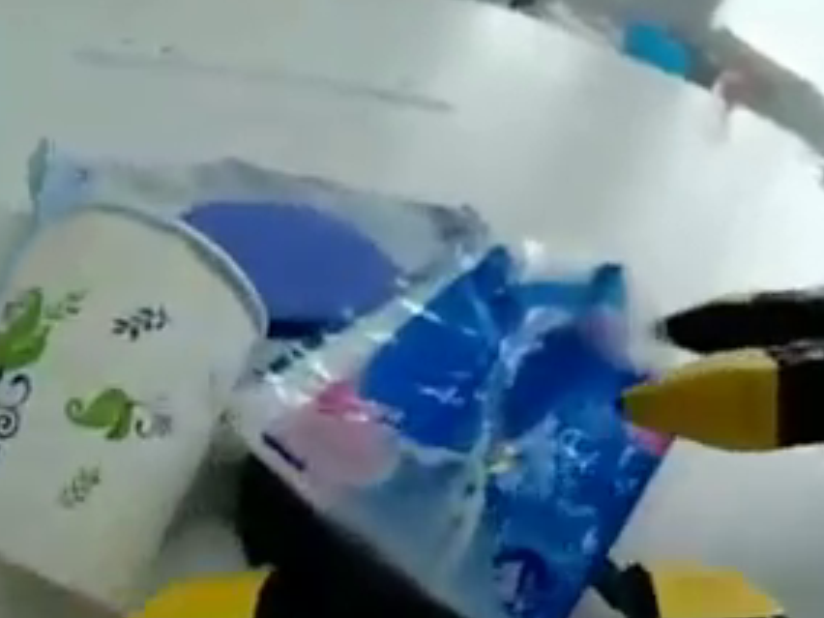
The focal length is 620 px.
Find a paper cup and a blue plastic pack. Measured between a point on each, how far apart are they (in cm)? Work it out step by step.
Paper cup: at (129, 323), depth ≈ 11.5 cm
Blue plastic pack: at (523, 488), depth ≈ 16.4 cm
Gap across the image ≈ 9.8 cm
Depth gap = 16.4 - 11.5 = 4.9 cm
Distance = sqrt(gap across the image^2 + depth gap^2) = sqrt(9.8^2 + 4.9^2) = 11.0 cm
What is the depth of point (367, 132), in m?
0.393
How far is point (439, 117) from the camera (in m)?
0.465
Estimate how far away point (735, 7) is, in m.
2.301
